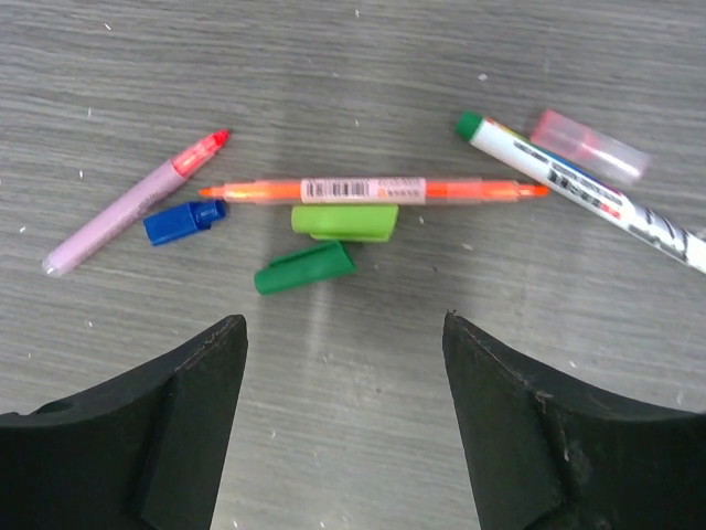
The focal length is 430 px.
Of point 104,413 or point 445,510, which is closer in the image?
point 104,413

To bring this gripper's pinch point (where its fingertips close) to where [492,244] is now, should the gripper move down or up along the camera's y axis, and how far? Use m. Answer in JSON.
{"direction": "up", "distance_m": 0.028}

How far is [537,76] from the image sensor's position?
6.25 inches

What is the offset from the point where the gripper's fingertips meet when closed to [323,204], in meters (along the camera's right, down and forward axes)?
(-0.007, -0.044, 0.024)

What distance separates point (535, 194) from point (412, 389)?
0.309 ft

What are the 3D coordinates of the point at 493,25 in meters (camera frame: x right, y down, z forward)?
(0.054, -0.090, 0.158)

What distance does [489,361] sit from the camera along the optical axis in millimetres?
100

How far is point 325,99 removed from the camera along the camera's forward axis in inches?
6.74

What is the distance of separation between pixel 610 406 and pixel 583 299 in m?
0.11

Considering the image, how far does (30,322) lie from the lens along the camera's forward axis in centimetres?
21.1

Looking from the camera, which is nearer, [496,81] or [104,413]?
[104,413]

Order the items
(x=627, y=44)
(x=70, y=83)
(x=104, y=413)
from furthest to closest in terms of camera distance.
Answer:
(x=70, y=83) → (x=627, y=44) → (x=104, y=413)

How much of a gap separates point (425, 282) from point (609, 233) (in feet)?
0.24

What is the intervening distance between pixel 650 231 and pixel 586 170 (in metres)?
0.03

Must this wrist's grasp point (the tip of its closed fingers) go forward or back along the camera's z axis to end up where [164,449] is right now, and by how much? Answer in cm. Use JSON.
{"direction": "back", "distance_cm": 6.4}

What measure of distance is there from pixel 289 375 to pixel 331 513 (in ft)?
0.24

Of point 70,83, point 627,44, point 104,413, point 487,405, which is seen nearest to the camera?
point 104,413

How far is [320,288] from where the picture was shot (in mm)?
186

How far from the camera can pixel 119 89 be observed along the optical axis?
0.599 ft

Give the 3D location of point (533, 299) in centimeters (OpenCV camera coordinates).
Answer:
(7.5, 1.2, 17.4)

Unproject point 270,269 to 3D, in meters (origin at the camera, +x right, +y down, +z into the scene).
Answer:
(-0.032, 0.000, 0.180)

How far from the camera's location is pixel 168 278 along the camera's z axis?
0.20 meters

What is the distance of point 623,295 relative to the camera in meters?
0.17

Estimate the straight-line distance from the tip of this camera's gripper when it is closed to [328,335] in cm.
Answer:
4.2

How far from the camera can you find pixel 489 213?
0.17m
